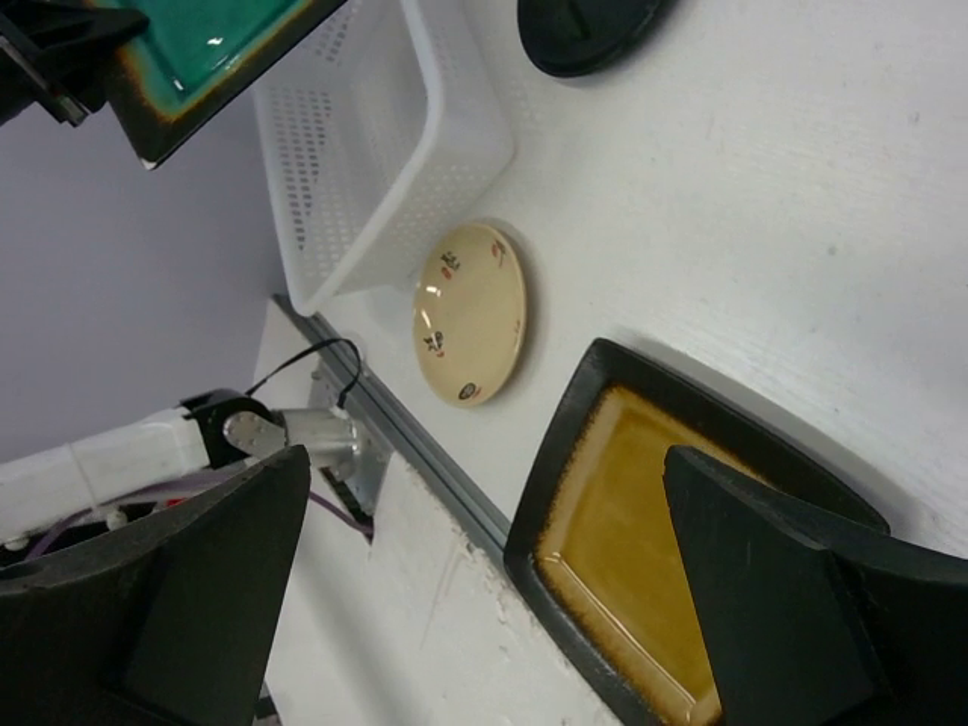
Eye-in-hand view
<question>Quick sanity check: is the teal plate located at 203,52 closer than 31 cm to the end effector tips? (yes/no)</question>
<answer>No.</answer>
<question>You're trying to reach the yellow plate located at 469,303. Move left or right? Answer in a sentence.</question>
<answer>The side of the gripper that the yellow plate located at 469,303 is on is the left.</answer>
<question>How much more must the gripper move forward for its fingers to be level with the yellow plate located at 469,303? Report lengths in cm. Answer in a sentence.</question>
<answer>To be level with the yellow plate located at 469,303, the gripper must still advance 29.5 cm.</answer>
